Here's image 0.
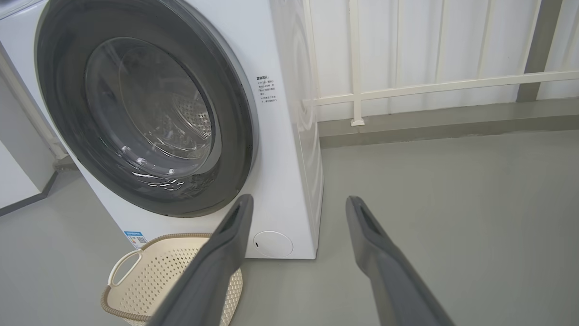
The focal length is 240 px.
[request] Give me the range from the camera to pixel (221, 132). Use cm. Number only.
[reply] 42.9
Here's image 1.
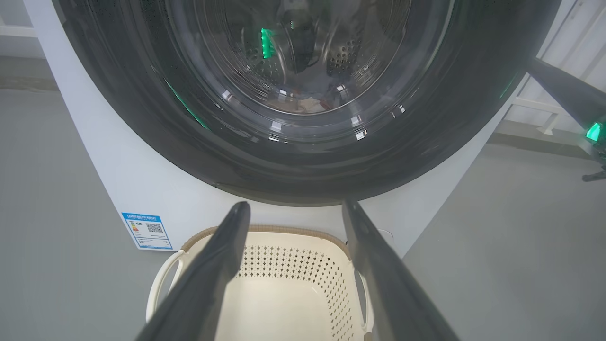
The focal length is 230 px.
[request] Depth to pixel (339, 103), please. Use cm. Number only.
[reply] 31.8
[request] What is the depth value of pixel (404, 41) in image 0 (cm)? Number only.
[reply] 100.3
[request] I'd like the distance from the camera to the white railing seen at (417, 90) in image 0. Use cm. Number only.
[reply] 105.1
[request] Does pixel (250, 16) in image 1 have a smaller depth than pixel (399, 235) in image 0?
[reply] yep
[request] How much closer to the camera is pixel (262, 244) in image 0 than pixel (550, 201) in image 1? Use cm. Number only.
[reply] 22.7
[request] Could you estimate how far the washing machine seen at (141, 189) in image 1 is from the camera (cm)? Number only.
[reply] 35.8
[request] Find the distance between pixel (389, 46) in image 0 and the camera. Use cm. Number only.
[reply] 101.9
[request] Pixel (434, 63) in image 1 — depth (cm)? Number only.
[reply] 25.6
